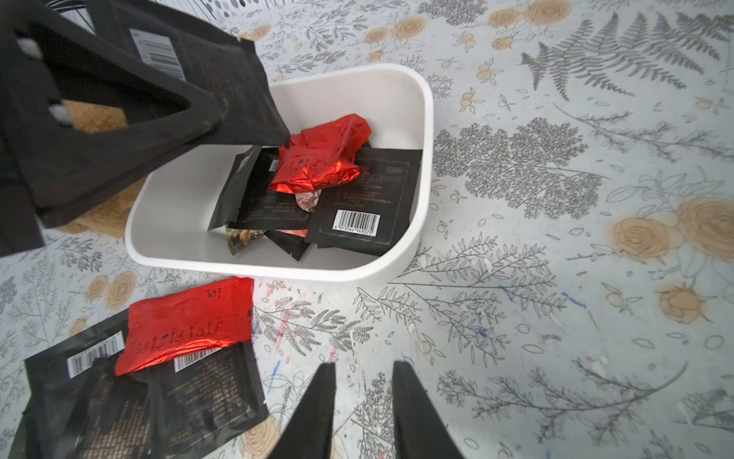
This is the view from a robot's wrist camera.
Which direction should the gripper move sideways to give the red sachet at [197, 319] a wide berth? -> right
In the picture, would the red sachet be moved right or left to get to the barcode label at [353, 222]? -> right
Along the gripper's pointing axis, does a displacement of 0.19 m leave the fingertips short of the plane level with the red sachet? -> nope
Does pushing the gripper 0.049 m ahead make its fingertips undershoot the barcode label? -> yep
